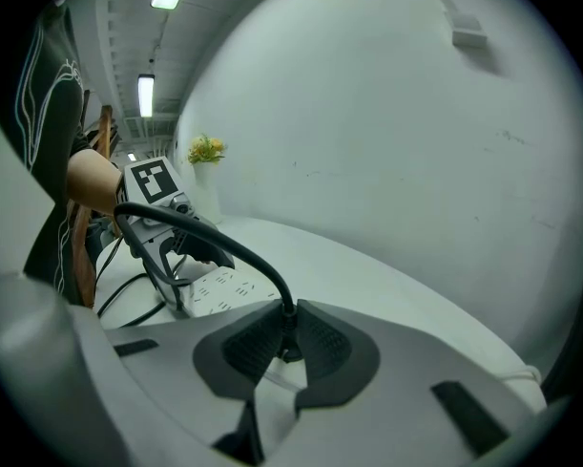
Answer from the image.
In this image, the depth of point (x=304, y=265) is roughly 30 cm.
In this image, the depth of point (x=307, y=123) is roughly 38 cm.
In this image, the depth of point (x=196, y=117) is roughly 107 cm.
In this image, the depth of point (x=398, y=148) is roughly 25 cm.
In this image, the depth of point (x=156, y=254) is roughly 14 cm.
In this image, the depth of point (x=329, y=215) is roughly 41 cm.
